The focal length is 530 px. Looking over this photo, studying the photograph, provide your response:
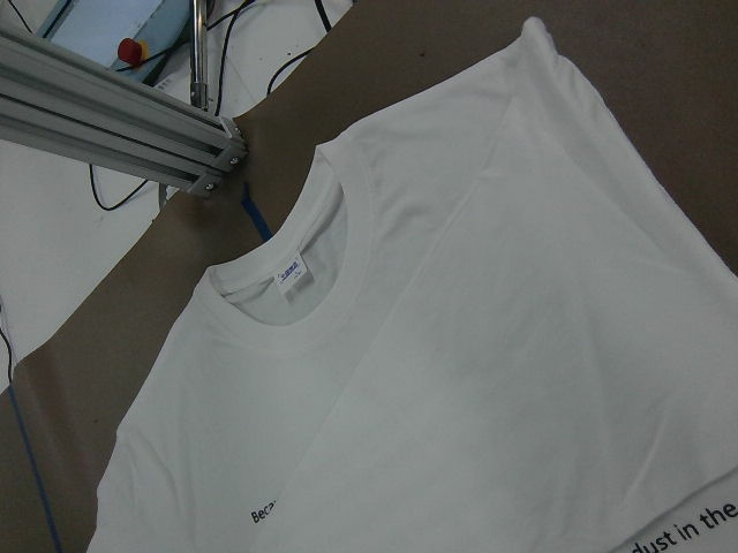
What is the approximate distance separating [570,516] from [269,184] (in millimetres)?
325

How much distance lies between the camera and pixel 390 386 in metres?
0.38

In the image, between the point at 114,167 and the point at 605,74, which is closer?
the point at 605,74

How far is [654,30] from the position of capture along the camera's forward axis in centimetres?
31.2

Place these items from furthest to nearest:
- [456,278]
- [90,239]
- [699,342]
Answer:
[90,239] > [456,278] > [699,342]

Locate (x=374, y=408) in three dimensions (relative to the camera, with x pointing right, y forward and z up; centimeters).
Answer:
(0.3, 38.2, -9.6)

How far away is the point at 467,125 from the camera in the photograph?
14.33 inches

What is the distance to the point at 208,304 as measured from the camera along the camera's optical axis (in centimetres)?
47.0

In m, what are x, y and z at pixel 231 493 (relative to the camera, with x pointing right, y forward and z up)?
(-0.115, 0.442, -0.182)

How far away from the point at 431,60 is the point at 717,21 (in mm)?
173

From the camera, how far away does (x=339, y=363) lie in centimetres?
40.0

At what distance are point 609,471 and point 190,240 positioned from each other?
0.38m

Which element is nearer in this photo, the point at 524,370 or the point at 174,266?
the point at 524,370

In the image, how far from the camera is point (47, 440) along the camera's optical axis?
573 millimetres

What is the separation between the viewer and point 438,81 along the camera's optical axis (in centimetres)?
37.8

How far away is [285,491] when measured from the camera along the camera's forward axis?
0.41 meters

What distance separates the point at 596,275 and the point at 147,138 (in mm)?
320

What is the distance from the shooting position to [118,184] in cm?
71.6

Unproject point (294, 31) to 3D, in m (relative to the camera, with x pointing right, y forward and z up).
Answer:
(-0.082, 0.578, 0.264)

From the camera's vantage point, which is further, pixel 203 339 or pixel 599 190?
pixel 203 339

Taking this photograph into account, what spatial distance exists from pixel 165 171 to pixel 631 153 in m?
0.34

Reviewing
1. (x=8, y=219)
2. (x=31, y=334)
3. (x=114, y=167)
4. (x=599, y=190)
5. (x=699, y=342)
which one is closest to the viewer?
(x=699, y=342)

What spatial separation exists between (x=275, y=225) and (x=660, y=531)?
33.5 centimetres
